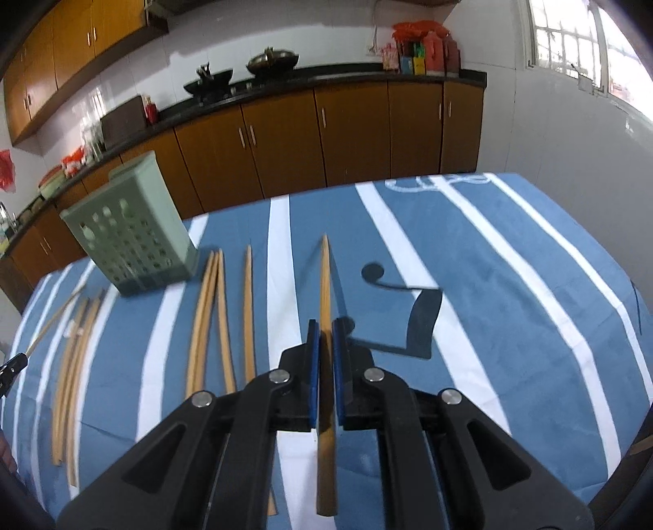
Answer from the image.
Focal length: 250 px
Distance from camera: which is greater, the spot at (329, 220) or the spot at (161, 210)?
the spot at (329, 220)

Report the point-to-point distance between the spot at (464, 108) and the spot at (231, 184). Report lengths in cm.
153.5 centimeters

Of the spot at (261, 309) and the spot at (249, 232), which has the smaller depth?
the spot at (261, 309)

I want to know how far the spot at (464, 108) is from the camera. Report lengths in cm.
119.8 centimeters

